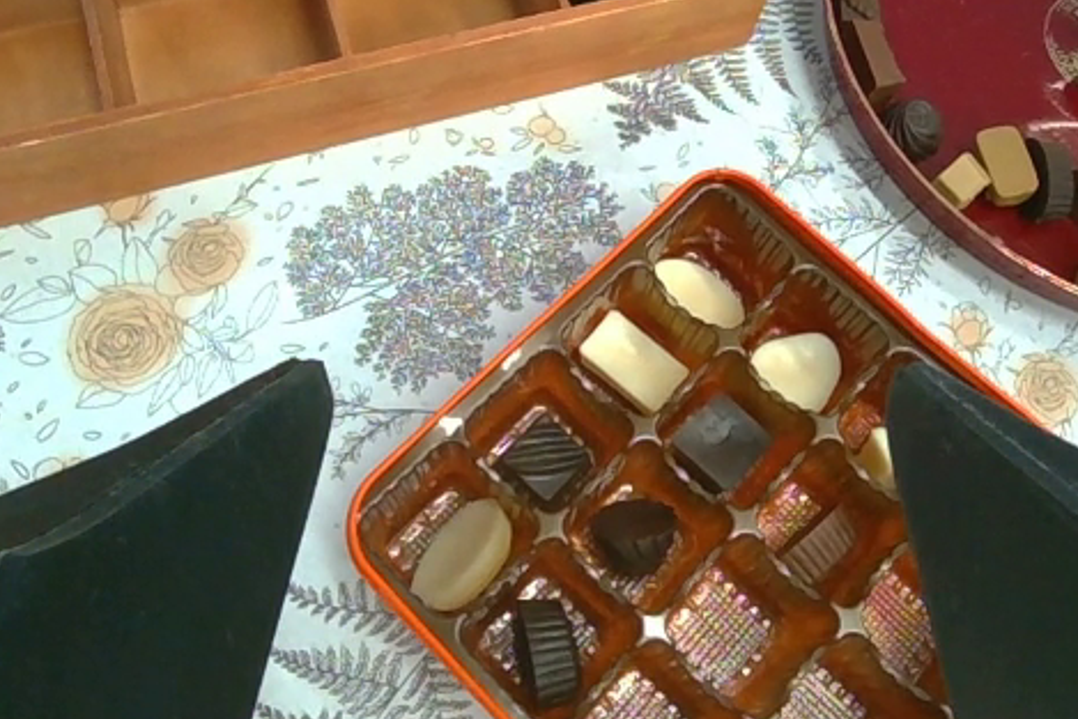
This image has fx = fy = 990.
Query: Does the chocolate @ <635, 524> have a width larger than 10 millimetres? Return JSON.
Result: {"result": true}
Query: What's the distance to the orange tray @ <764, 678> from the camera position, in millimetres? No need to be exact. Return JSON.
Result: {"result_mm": 325}
